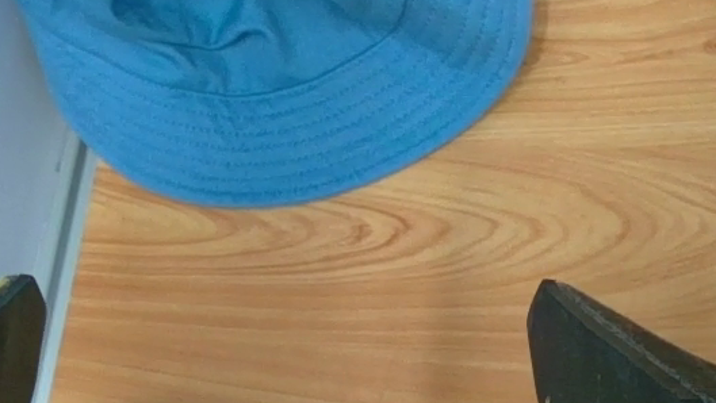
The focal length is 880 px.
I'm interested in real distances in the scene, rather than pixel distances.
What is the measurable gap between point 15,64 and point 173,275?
0.148m

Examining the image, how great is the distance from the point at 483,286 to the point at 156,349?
146 millimetres

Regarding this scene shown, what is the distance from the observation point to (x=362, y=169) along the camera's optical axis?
0.376 metres

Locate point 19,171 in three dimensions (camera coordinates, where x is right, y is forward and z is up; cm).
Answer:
(-17.6, 44.3, 1.6)

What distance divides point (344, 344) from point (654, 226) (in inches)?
5.03

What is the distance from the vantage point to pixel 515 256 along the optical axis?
34.9 centimetres

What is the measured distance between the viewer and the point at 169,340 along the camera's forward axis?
38.2 cm

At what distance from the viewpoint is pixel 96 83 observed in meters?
0.403

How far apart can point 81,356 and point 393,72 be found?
189 mm

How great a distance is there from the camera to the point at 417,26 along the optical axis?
35.2cm

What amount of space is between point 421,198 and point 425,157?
0.058 ft

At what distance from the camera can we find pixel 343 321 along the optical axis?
1.188 feet

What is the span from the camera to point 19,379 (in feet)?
0.437

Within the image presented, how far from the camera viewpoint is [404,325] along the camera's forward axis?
0.354 m

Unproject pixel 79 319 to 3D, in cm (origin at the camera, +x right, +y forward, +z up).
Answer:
(-13.0, 39.9, -5.5)

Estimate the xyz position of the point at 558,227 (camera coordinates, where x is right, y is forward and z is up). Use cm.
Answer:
(7.6, 34.8, -1.0)

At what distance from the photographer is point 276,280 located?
0.376m
